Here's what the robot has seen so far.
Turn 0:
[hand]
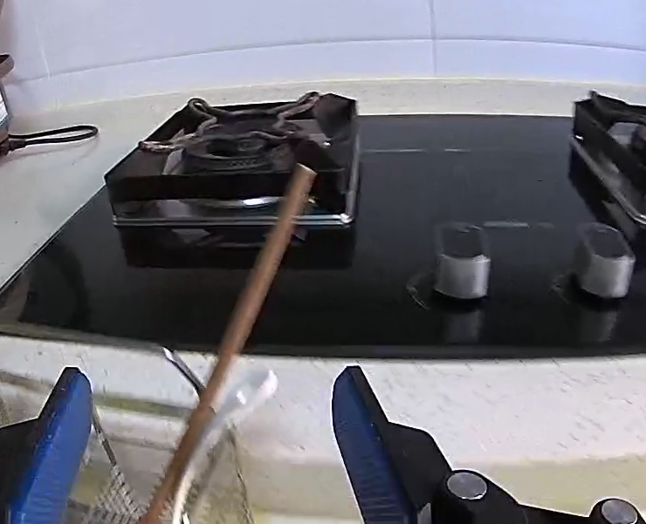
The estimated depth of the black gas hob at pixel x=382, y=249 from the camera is 401 millimeters.
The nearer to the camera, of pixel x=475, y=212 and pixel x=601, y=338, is pixel x=601, y=338.
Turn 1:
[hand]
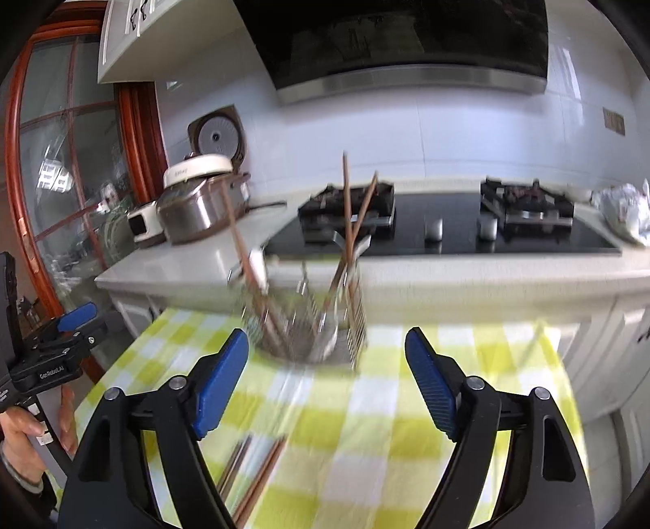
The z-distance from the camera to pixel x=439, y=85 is 599 millimeters.
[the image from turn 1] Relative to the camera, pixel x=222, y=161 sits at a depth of 717 millimeters.
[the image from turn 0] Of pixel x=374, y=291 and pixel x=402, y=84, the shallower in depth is pixel x=374, y=291.
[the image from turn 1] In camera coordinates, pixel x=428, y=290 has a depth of 311 millimeters.
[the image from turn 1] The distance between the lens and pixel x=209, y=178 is 678 millimeters.
